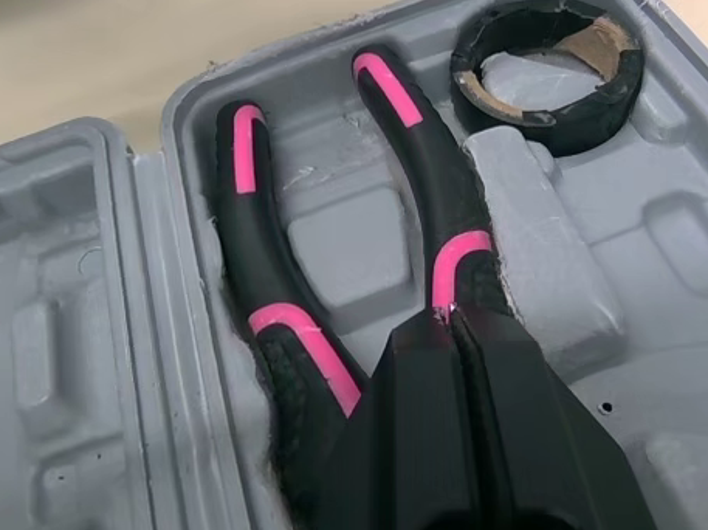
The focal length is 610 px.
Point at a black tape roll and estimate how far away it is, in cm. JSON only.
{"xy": [563, 25], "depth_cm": 14.7}
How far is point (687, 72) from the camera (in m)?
0.130
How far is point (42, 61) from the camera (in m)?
0.200
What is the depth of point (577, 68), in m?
0.140
